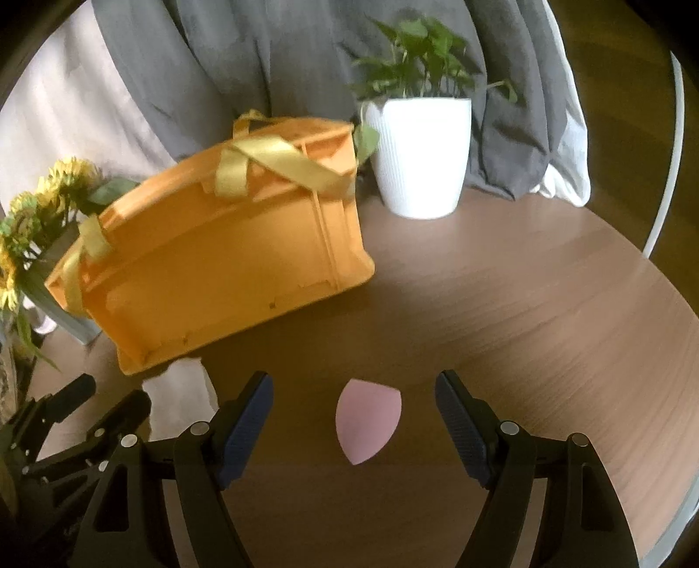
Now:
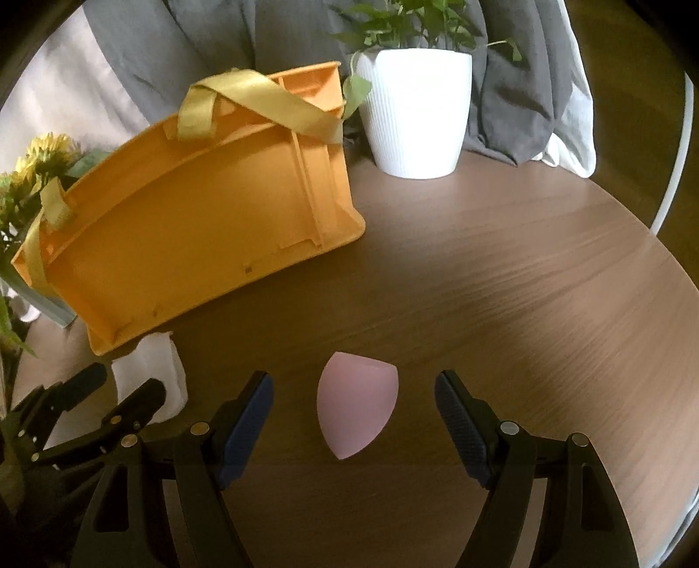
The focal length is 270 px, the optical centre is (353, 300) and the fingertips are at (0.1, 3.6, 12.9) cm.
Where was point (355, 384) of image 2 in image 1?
[367, 405]
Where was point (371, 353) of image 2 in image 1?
[380, 379]
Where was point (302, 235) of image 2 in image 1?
[320, 276]
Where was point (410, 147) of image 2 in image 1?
[415, 187]
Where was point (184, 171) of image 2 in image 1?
[219, 221]
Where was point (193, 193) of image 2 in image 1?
[226, 240]
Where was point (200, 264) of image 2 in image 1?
[229, 300]
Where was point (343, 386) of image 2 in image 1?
[356, 407]
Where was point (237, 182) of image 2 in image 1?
[263, 231]
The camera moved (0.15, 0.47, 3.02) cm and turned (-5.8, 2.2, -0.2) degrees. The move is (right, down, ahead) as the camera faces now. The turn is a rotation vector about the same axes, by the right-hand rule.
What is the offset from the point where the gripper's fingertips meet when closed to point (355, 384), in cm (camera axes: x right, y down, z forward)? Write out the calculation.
Match in image 1: (367, 405)
Lens distortion: too large to triangulate
Estimated depth ≈ 11.2 cm
Right of the camera = (x - centre x) · depth / focal length = (355 - 353) · 11.2 / 270 = 0.1 cm
Down from the camera = (y - centre y) · depth / focal length = (384 - 300) · 11.2 / 270 = 3.5 cm
Offset = (right, down, depth) - fingertips = (0.1, 3.5, 11.2) - (0.1, 3.6, 12.9) = (0.0, -0.1, -1.7) cm
Between the fingers? yes
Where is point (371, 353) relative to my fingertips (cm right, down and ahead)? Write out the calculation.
Match in image 1: (380, 379)
Lens distortion: small
Corrected for the turn = (380, 379) rotated by (5.8, -2.2, 0.2) degrees = (369, 350)
Parallax in y = 350 - 353 = -3 px, too small to triangulate
Estimated depth ≈ 15.4 cm
Right of the camera = (x - centre x) · depth / focal length = (371 - 353) · 15.4 / 270 = 1.0 cm
Down from the camera = (y - centre y) · depth / focal length = (353 - 300) · 15.4 / 270 = 3.0 cm
Offset = (right, down, depth) - fingertips = (1.0, 3.0, 15.4) - (0.1, 3.6, 12.9) = (0.9, -0.6, 2.5) cm
Between the fingers? no
